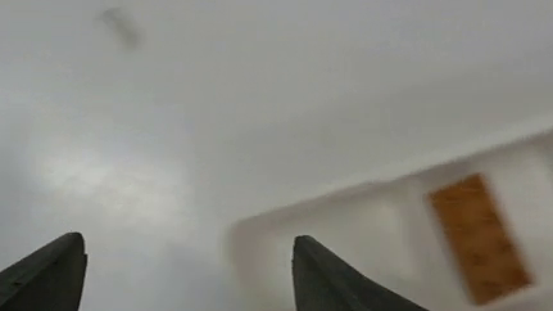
the white container @ (x=544, y=177) forward offset from the fingertips along the gripper's axis: 0.10 meters.
left/right shift for the white container @ (x=544, y=177): 0.19 meters right.
